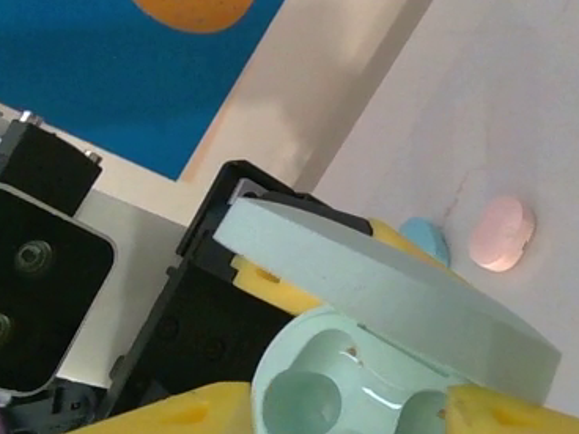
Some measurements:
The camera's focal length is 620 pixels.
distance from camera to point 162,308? 6.9 in
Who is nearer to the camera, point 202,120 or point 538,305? point 538,305
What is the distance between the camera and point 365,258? 3.4 in
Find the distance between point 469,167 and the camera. 21.5 in
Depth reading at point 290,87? 28.3 in
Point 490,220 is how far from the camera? 19.3 in
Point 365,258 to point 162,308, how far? 4.0 in
